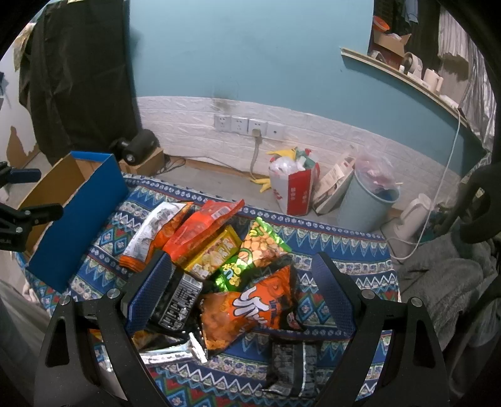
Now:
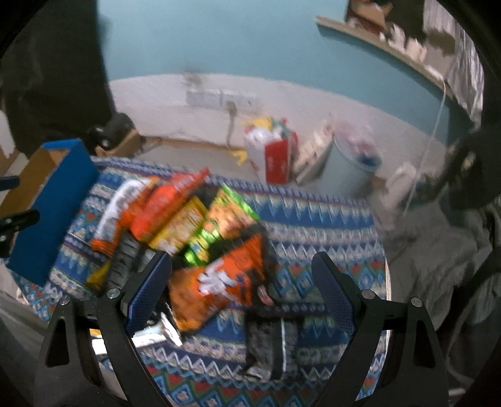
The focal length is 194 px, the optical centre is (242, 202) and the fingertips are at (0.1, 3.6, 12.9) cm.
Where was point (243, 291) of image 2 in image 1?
[273, 316]
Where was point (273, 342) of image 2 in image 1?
[295, 363]
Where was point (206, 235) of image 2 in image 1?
[240, 263]
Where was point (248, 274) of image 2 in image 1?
[279, 301]
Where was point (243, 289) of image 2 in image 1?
[274, 314]
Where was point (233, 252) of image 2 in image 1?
[265, 280]
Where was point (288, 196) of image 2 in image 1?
[314, 228]
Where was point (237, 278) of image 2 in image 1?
[269, 304]
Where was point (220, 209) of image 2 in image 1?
[254, 239]
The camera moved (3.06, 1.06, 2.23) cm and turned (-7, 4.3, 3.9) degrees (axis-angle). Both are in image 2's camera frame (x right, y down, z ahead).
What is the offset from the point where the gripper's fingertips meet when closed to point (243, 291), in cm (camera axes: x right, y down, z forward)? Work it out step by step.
Match in image 1: (273, 316)
Lens distortion: too large to triangulate
Depth ≈ 20.7 cm
Right of the camera ≈ 0.1 cm
Down from the camera ≈ 10.3 cm
Offset = (right, down, depth) - fingertips = (0.1, 10.3, 20.7) - (0.1, 3.6, 12.9) = (0.0, 6.7, 7.8) cm
Between the fingers? no
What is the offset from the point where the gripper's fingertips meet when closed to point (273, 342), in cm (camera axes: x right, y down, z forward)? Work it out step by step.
Match in image 1: (295, 363)
Lens distortion: too large to triangulate
Depth ≈ 19.4 cm
Right of the camera ≈ 4.0 cm
Down from the camera ≈ 17.6 cm
Offset = (right, down, depth) - fingertips = (4.0, 17.6, 19.4) - (0.1, 3.6, 12.9) = (3.9, 14.0, 6.5) cm
Between the fingers? no
